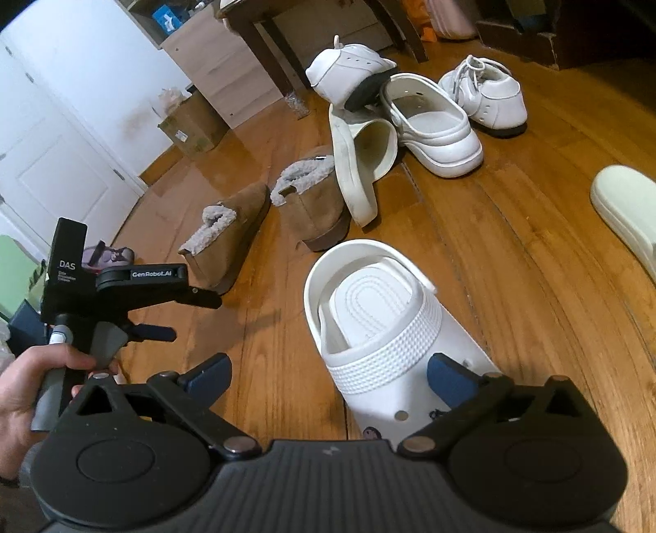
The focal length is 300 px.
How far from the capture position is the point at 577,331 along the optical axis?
188mm

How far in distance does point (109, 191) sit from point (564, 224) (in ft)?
6.531

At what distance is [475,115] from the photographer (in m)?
0.361

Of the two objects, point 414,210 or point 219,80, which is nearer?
point 414,210

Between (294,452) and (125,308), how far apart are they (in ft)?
0.810

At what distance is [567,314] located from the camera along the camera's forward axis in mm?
201

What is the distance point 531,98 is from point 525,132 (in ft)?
0.419

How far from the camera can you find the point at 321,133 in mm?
668

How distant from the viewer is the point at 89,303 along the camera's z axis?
0.198 m

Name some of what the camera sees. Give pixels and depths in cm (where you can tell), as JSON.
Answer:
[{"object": "white clog", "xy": [393, 328]}, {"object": "wood floor", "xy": [512, 254], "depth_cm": 26.1}]

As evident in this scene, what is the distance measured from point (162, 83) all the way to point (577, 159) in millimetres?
1804

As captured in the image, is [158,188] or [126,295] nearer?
[126,295]

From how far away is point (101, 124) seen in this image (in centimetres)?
128.3

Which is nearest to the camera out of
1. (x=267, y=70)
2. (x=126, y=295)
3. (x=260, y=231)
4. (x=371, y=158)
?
(x=126, y=295)

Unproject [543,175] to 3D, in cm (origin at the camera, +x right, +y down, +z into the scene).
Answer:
(25.5, -13.1, 28.6)

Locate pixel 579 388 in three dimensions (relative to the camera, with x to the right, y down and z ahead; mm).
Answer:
(188, 79, 164)

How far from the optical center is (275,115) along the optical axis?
1.013 metres

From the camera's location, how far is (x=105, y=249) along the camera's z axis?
0.846 meters
